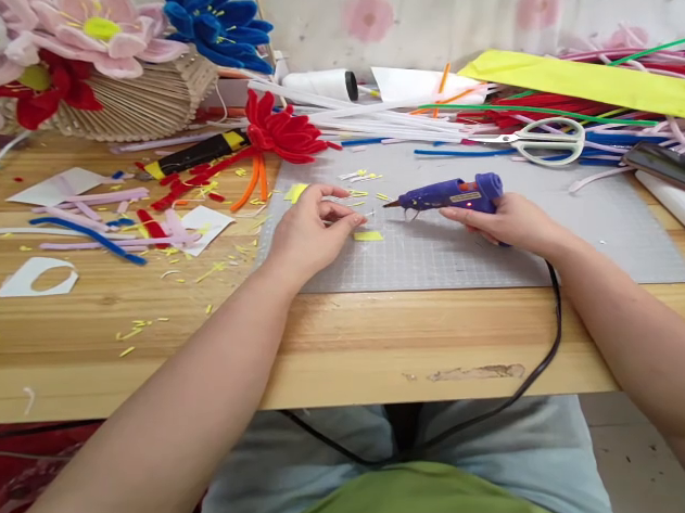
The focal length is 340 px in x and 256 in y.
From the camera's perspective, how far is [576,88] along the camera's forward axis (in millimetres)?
385

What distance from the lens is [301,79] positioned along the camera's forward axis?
47.0 cm

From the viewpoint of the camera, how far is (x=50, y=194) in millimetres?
458

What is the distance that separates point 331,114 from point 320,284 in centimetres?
32.7

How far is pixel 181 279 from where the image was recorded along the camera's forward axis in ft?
1.236

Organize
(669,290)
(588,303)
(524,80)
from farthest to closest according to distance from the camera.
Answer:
1. (524,80)
2. (669,290)
3. (588,303)

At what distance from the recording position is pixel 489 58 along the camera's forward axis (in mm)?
445

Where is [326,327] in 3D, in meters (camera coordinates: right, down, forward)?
(-0.011, 0.083, 0.329)

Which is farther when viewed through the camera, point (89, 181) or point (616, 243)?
point (89, 181)

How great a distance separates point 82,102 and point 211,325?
33.5cm

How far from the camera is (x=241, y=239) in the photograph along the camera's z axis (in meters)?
0.394

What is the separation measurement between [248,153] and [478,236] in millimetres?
327

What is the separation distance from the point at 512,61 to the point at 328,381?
0.588 meters

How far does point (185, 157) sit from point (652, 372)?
552 mm

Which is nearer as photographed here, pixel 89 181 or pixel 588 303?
pixel 588 303

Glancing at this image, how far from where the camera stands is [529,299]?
1.022ft

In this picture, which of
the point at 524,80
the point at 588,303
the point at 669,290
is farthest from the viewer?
the point at 524,80

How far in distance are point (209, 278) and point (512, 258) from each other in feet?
1.001

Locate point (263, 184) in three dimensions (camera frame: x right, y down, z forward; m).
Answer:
(-0.094, -0.119, 0.437)

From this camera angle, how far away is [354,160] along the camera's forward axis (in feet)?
1.466

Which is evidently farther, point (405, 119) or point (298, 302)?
point (405, 119)

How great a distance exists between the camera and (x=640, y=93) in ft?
1.146

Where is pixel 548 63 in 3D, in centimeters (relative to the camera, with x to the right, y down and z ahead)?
(29.1, -36.4, 40.9)
